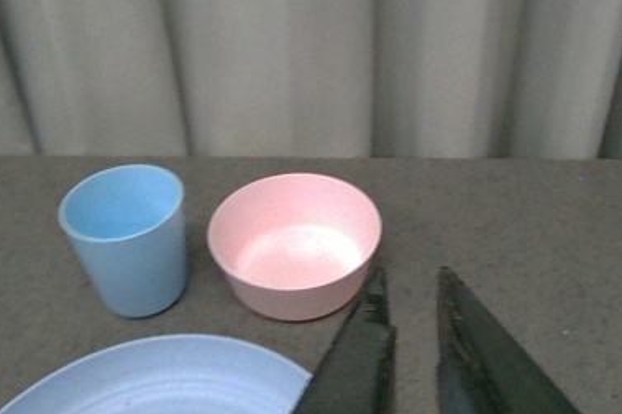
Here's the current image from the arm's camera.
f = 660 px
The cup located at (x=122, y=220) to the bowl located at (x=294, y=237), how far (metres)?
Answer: 0.131 m
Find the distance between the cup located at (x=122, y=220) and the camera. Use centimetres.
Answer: 46.7 cm
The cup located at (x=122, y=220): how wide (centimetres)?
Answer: 7.2 cm
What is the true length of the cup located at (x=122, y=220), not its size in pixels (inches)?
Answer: 4.1 in
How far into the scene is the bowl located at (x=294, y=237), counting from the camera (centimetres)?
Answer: 51.7 cm
